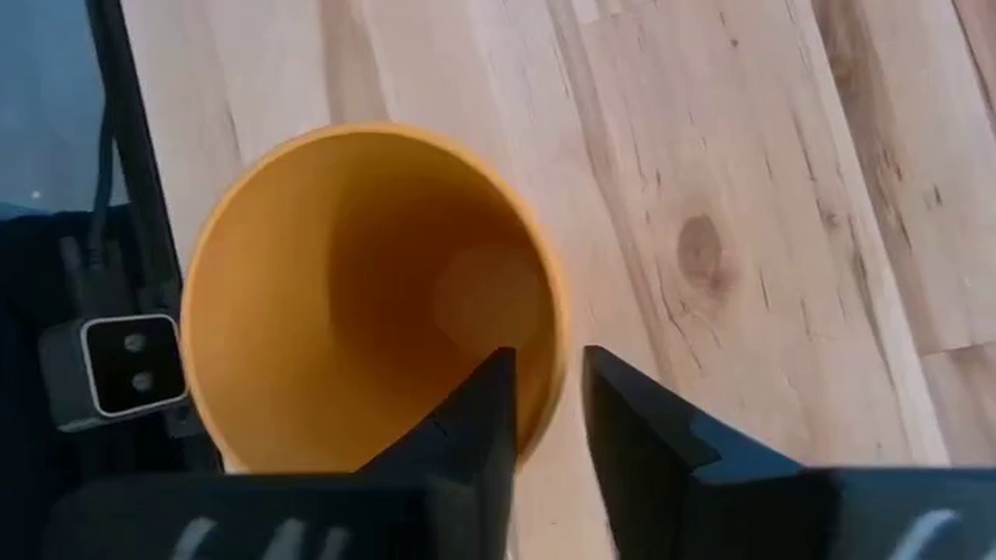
left or right to line up w/ the orange cup?
Answer: Compared with the jaws, the orange cup is off to the left.
How far forward is the orange cup, measured from the fingertips along where the gripper points? [mm]
Answer: The along-axis distance from the fingertips to the orange cup works out to 53 mm.
